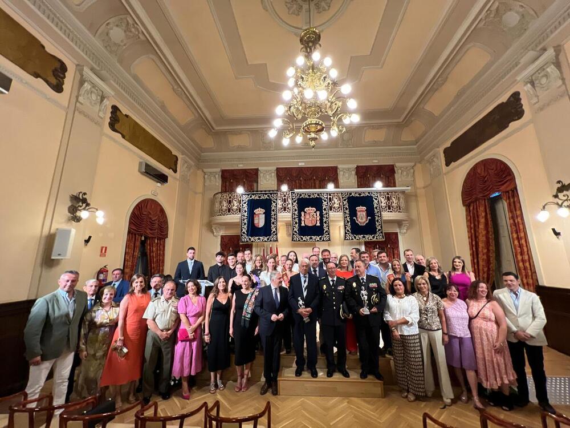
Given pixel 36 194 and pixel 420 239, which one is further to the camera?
pixel 420 239

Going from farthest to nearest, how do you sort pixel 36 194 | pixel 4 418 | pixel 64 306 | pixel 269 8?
pixel 269 8 → pixel 36 194 → pixel 64 306 → pixel 4 418

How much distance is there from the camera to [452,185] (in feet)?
21.3

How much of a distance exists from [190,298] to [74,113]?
144 inches

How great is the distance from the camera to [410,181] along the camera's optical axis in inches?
316

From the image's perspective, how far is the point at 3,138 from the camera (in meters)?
2.96

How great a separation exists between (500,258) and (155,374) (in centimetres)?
712

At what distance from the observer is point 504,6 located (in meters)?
4.07

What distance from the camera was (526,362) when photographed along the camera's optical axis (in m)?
3.42

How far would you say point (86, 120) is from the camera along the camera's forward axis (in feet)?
13.5

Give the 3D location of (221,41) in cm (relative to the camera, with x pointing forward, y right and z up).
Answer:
(496, -132, 358)

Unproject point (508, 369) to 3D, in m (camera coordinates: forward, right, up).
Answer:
(2.55, 2.39, -1.66)

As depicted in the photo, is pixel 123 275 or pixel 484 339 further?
pixel 123 275

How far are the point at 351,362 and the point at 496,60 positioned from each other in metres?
6.28

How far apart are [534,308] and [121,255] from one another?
6541mm

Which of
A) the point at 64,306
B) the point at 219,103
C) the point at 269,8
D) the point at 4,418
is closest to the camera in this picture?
the point at 4,418

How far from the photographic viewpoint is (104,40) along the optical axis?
4.27m

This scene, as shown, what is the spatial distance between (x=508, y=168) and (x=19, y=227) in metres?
8.14

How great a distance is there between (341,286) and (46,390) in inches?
152

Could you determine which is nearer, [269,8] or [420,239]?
[269,8]

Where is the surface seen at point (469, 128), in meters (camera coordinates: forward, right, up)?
(5.84, 4.53, 2.09)

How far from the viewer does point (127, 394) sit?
2.82 metres

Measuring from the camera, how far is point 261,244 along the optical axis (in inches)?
312
